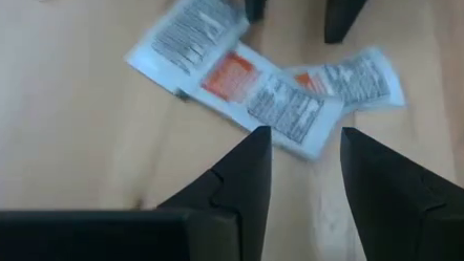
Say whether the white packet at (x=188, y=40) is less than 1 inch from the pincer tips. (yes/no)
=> no
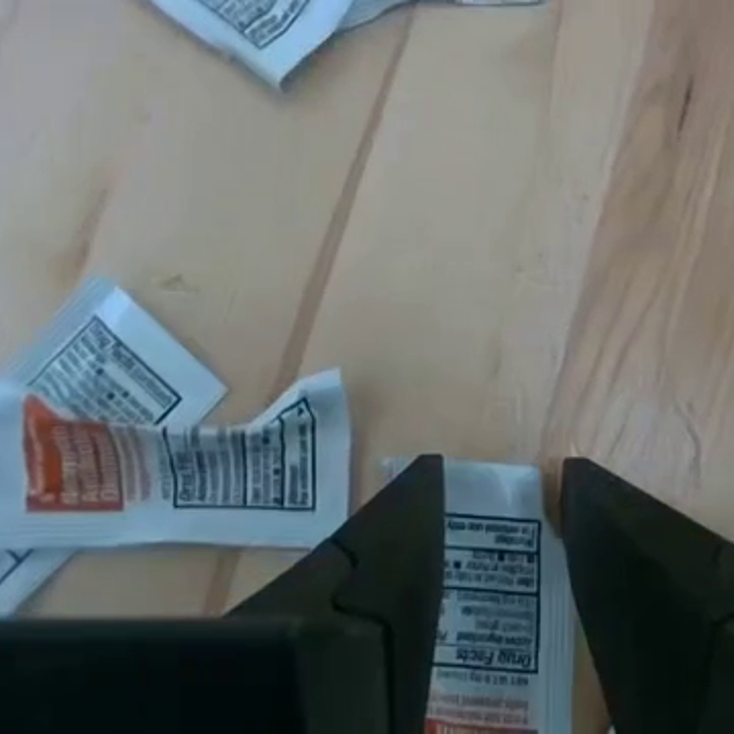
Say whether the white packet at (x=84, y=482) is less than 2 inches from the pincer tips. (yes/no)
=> no
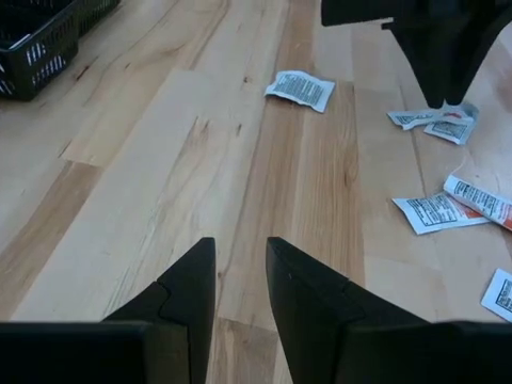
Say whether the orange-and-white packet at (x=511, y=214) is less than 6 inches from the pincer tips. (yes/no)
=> no
